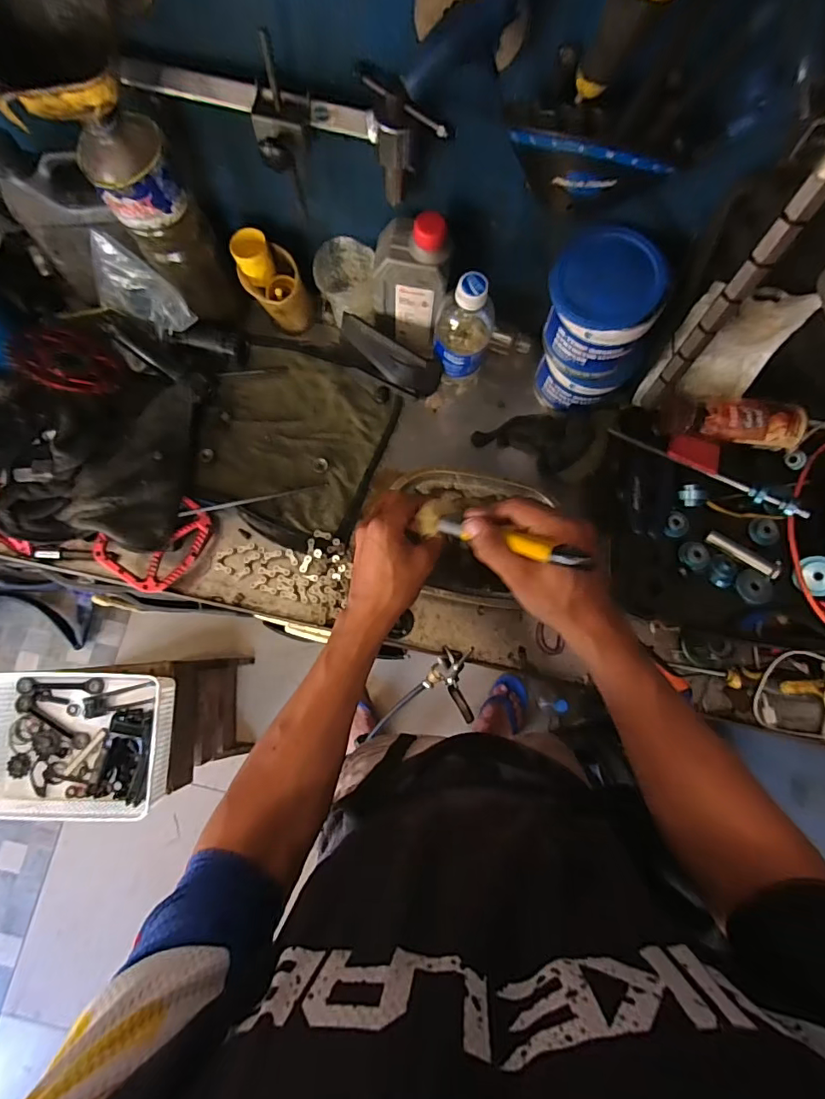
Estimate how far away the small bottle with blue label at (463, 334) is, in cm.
57.6
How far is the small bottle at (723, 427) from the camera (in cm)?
56.0
